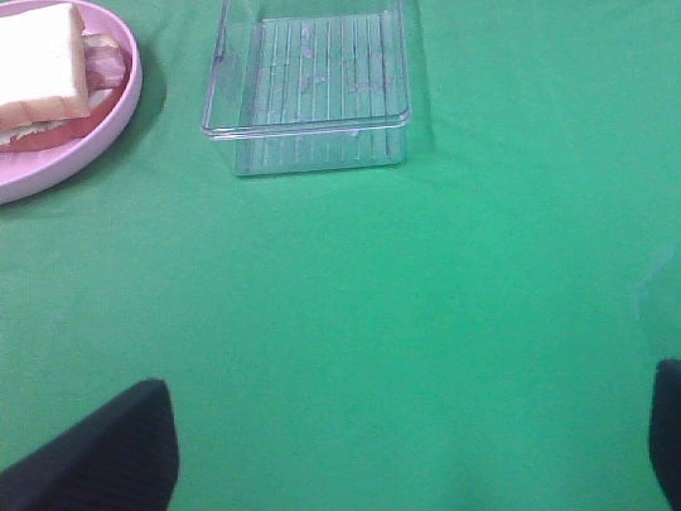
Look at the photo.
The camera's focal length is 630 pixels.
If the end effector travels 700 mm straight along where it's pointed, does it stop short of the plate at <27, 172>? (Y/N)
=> N.
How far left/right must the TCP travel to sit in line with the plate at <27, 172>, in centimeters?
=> Maybe 23.4 cm left.
